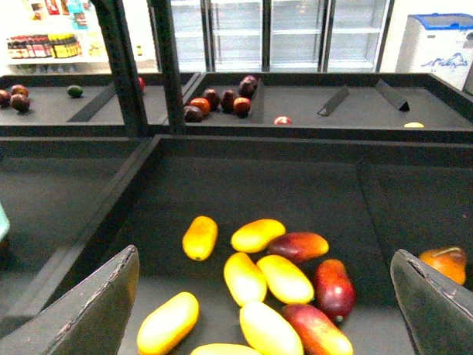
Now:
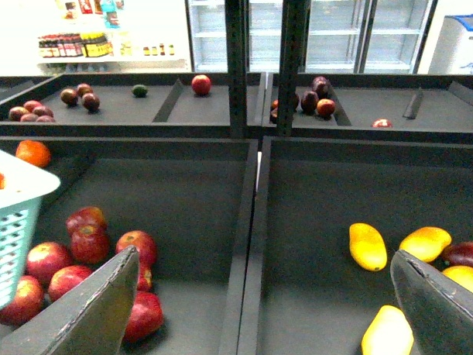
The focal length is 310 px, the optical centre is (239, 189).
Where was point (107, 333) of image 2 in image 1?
on the gripper
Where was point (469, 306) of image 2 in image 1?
on the gripper
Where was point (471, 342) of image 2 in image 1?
on the gripper
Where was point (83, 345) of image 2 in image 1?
on the gripper
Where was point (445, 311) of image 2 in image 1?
on the gripper
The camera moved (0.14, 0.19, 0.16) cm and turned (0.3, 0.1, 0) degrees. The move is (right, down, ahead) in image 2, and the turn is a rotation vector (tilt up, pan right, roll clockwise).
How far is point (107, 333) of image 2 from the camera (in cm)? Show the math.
In image 1: it moves with the camera, so can't triangulate
Depth ≈ 8.1 cm
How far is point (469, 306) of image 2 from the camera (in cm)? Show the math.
In image 1: it moves with the camera, so can't triangulate
Depth ≈ 7.3 cm
